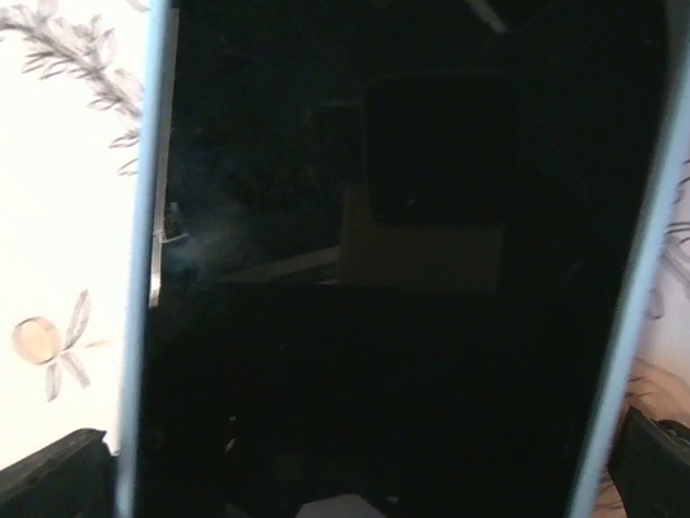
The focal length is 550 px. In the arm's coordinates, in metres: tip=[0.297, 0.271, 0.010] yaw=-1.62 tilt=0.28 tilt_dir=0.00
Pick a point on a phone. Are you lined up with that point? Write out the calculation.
Phone: at (419, 112)
Where the gripper would land: (378, 457)
Error right in the picture: about 0.007 m
Error up in the picture: about 0.057 m
Picture right, in the arm's axes = (cos(yaw), sin(yaw)) = (cos(-1.62), sin(-1.62)) = (-0.049, -0.999)
Picture up, in the arm's axes = (-sin(yaw), cos(yaw)) = (0.999, -0.049)
Move = error right * picture right + error up * picture up = 0.007 * (-0.049, -0.999) + 0.057 * (0.999, -0.049) = (0.057, -0.010) m
New position = tip + move = (0.297, 0.271) + (0.057, -0.010) = (0.354, 0.261) m
Distance to move = sqrt(0.057^2 + (-0.010)^2) = 0.058 m
Lined up (within 0.02 m)? 0.058 >= 0.02, so no
